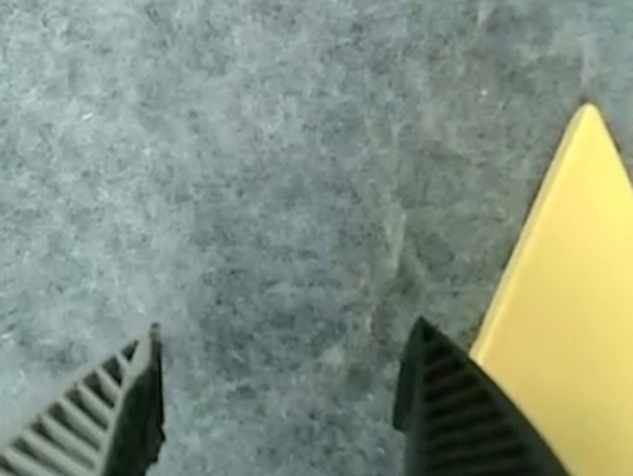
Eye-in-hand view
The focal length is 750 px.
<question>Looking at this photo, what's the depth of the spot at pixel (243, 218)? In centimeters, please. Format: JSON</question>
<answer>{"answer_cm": 15.9}</answer>
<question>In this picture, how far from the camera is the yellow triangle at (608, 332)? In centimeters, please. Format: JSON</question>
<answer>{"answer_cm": 15.3}</answer>
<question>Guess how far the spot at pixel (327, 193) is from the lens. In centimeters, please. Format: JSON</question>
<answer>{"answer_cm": 16.1}</answer>
